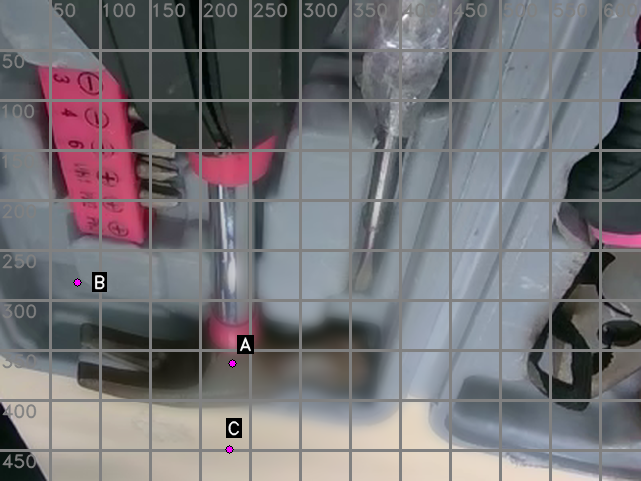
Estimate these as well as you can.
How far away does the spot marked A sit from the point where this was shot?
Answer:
16.4cm
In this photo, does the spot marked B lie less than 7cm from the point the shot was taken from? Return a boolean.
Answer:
false
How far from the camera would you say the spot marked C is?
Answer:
25.6cm
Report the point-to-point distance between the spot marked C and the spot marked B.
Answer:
11.5cm
